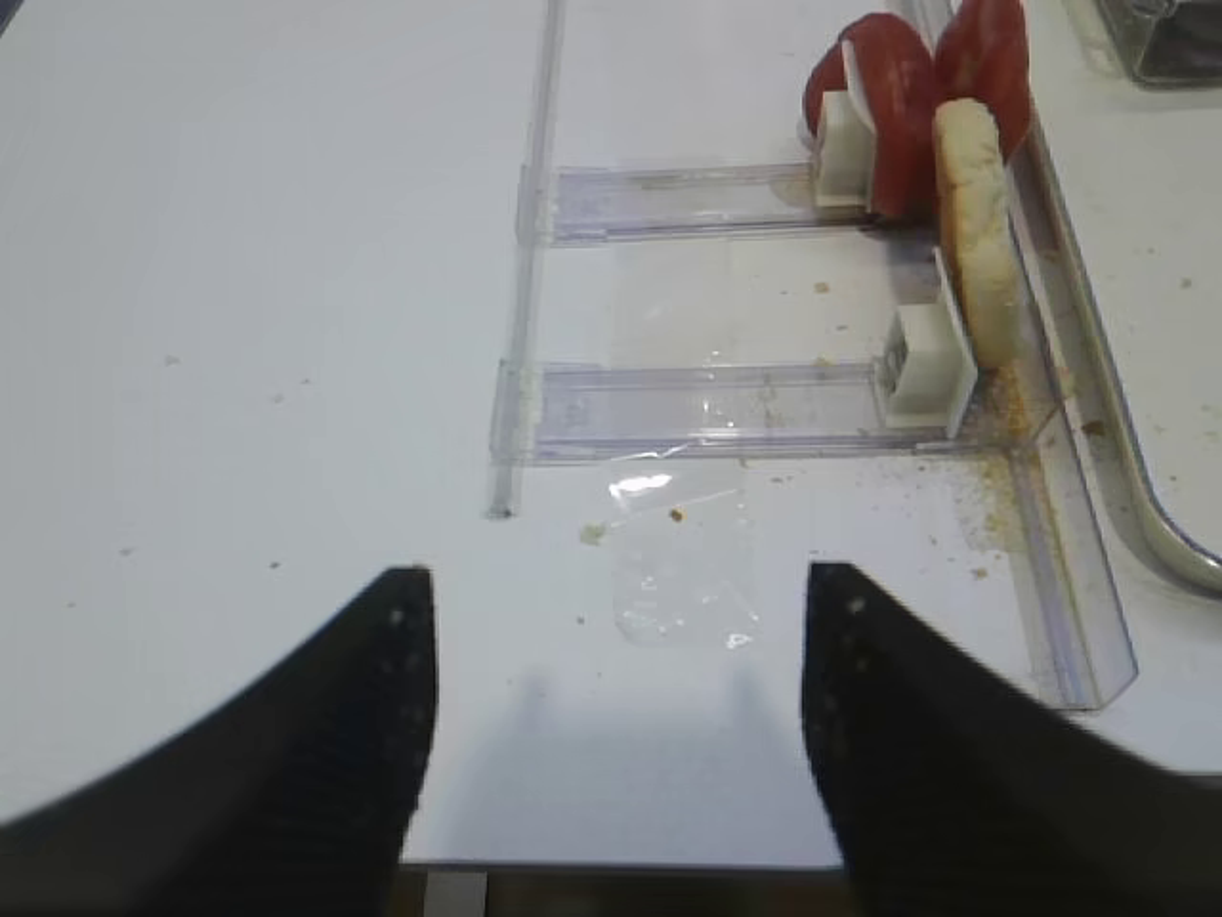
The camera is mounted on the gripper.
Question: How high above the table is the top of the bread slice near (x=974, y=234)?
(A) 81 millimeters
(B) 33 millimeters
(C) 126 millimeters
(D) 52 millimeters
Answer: A

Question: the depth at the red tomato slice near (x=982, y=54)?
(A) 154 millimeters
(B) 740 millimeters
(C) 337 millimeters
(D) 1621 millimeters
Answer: C

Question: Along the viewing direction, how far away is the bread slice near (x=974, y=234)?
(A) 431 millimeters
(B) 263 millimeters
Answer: B

